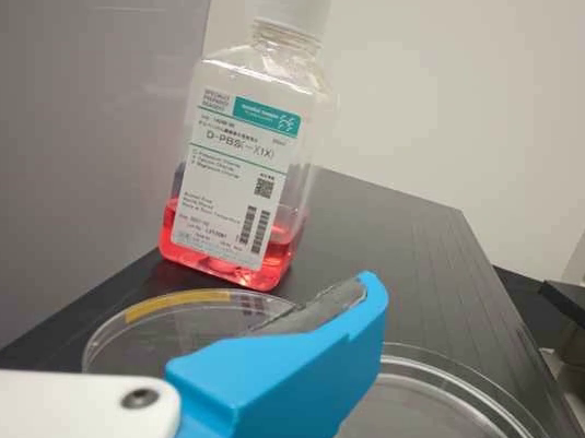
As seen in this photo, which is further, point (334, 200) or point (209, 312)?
point (334, 200)

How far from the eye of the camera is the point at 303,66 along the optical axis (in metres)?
0.26

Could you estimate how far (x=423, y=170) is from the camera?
39.31 inches

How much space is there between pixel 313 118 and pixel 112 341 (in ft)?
0.47

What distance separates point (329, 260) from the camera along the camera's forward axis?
352 mm

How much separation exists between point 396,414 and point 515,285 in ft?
2.88

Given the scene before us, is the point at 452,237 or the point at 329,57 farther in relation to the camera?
the point at 329,57

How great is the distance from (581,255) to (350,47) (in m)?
0.69

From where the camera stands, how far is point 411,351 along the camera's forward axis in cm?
24.0

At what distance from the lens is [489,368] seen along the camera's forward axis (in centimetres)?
26.2

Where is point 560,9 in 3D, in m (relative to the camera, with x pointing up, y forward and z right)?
(0.391, 0.877, 0.498)

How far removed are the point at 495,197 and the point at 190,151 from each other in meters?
0.87

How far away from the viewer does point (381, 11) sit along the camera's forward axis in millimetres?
940

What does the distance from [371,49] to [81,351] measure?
89.5 centimetres

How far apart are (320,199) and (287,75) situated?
0.882ft

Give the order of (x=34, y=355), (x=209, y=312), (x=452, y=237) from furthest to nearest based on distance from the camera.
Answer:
1. (x=452, y=237)
2. (x=209, y=312)
3. (x=34, y=355)

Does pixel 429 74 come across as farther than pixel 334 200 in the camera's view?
Yes

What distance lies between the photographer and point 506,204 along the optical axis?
3.228 ft

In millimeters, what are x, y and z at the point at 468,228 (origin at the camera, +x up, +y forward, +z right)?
(-12, 553, 208)

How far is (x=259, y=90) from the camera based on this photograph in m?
0.25

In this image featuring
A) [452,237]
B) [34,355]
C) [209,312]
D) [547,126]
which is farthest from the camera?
[547,126]

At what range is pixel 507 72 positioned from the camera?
3.018 feet

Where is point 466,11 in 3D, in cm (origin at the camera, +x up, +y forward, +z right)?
(39.8, 90.9, 33.3)
